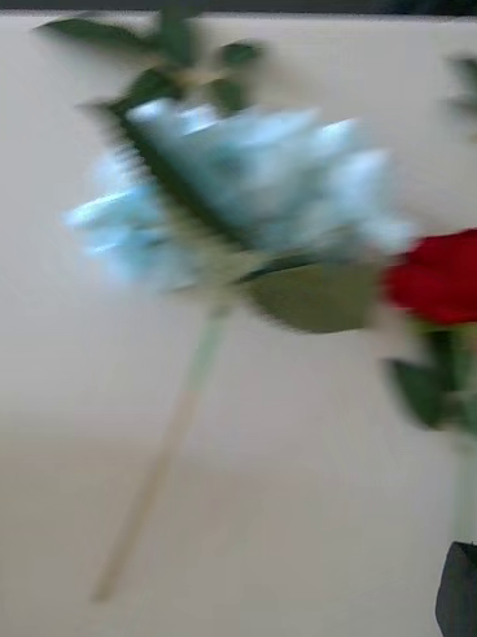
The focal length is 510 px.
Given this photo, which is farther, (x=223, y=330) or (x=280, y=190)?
(x=223, y=330)

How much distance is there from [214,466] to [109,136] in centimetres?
22.0

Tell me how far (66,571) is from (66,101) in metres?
0.286

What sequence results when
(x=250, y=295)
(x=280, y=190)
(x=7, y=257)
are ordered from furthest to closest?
(x=250, y=295), (x=7, y=257), (x=280, y=190)

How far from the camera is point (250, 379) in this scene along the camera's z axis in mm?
328

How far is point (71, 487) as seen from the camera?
0.290m

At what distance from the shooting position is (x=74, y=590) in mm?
283

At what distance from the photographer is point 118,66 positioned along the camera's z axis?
33.2cm

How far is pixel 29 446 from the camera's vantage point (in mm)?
287

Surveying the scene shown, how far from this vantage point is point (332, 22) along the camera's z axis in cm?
38.4

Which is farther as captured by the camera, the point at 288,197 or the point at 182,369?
the point at 182,369

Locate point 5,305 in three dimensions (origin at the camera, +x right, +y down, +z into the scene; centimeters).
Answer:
(-13.7, -0.8, 29.4)

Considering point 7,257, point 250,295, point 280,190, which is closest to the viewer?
point 280,190

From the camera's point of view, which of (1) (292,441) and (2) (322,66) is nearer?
(1) (292,441)

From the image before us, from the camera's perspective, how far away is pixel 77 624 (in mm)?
282

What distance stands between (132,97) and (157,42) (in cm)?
5.2

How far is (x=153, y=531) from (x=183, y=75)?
0.968 ft

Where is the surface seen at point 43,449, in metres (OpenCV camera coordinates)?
(-0.112, 0.075, 0.289)

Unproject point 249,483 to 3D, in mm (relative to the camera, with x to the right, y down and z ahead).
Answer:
(7, 102, 318)

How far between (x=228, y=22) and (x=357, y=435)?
0.998ft

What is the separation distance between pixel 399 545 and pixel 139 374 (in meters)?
0.205

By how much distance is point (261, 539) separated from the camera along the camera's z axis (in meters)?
0.316

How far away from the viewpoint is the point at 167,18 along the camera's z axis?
1.134 ft
